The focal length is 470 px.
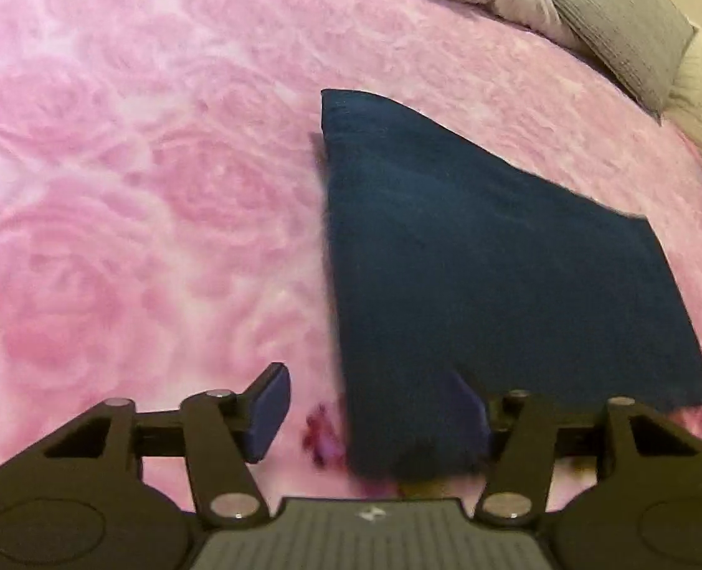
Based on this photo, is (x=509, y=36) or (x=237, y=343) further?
(x=509, y=36)

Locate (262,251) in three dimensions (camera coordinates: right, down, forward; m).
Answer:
(-0.050, -0.019, 0.258)

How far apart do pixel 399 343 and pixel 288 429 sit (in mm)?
70

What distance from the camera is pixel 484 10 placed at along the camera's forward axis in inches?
31.51

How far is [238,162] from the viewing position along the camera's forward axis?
0.293 meters

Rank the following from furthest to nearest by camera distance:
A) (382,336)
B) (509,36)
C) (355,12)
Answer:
(509,36), (355,12), (382,336)

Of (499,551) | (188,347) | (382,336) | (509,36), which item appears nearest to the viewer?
(499,551)

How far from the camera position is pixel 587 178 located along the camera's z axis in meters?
0.516

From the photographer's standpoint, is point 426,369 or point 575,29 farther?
point 575,29

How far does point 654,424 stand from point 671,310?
0.334 meters

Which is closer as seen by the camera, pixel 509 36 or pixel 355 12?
pixel 355 12

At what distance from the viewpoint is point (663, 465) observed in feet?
0.200

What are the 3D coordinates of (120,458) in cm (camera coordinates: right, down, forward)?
(-4.2, 3.2, 7.3)

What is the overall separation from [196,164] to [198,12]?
0.823 feet

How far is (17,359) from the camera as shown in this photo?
0.168 m

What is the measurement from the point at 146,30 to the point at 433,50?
0.380m

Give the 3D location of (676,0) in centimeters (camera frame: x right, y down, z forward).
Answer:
(108.1, -93.7, 104.5)

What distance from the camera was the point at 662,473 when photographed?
0.059 metres

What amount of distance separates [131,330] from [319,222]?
0.135 m

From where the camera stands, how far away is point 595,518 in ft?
0.175

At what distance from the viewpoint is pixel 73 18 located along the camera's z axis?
329mm

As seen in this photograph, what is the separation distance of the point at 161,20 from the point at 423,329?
38.5 centimetres

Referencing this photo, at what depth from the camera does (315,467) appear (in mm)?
198
